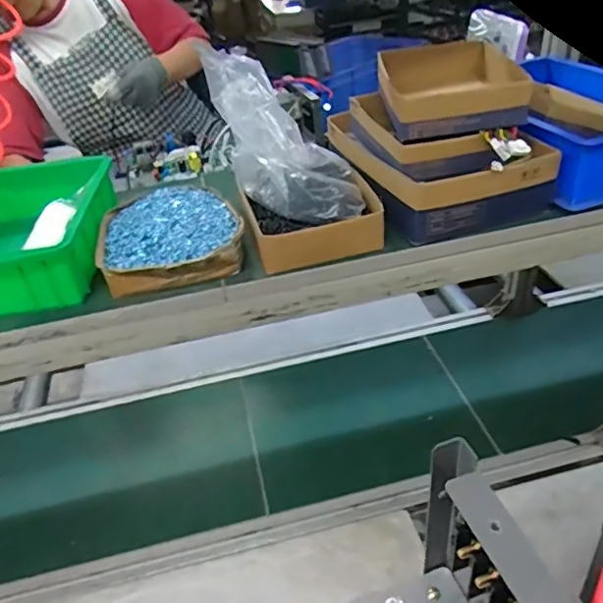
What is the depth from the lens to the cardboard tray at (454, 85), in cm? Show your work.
Edges: (381, 97), (530, 77)
Real size parallel to the image plane ≈ 16.8 cm
Apparent size = sqrt((530 - 381)^2 + (97 - 77)^2) = 150 px
Focal length ≈ 560 px
Depth = focal length * real size / apparent size = 560 * 16.8 / 150 = 62.7 cm
